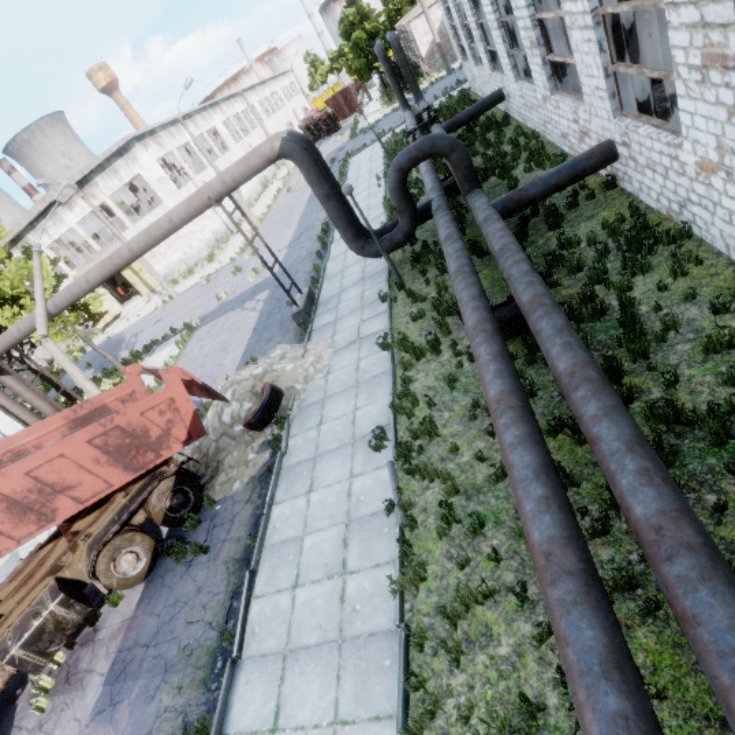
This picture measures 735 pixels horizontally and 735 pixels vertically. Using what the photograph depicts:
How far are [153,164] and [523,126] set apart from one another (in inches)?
1088

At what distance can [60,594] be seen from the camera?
27.3 ft

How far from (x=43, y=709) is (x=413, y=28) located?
53244mm

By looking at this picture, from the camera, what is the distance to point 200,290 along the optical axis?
98.6 ft

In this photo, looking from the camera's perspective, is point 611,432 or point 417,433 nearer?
point 611,432

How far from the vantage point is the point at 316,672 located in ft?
20.2

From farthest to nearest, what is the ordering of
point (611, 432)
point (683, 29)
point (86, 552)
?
point (86, 552) → point (683, 29) → point (611, 432)

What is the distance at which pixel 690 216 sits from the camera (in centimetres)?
864

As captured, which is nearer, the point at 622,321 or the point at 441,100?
the point at 622,321

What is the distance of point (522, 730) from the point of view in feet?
15.1

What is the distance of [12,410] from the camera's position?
738 inches

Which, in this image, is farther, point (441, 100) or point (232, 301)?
point (441, 100)

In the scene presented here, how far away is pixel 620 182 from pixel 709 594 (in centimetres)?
1063

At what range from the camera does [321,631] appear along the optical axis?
6.58 metres

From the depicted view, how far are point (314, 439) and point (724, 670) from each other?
8.07 metres

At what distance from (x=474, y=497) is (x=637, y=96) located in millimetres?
10076

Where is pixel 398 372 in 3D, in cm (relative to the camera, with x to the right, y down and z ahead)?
(72, 13, 1056)

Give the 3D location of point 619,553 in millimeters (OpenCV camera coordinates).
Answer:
(3047, 2275, 5368)

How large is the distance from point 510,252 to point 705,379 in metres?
4.25

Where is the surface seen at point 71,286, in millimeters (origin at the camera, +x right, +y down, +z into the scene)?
(-10463, -2844, 15110)

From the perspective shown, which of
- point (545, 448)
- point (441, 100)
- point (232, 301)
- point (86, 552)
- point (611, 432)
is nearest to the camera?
point (611, 432)

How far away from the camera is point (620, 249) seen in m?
9.55

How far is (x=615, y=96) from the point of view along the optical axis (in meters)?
9.90
